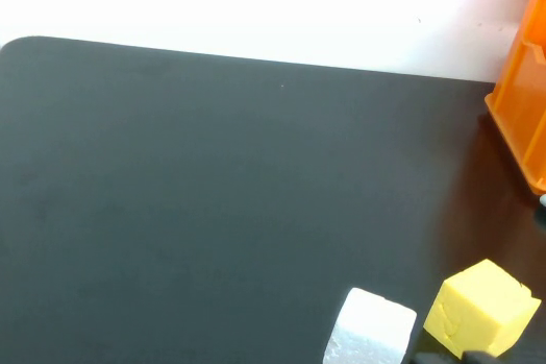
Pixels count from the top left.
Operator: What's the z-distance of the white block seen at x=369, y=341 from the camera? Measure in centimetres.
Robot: 28.8 cm
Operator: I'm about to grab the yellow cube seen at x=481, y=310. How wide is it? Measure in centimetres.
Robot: 4.6 cm
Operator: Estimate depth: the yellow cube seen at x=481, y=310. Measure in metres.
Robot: 0.301 m
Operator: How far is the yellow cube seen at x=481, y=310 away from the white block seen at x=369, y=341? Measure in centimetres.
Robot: 5.9 cm
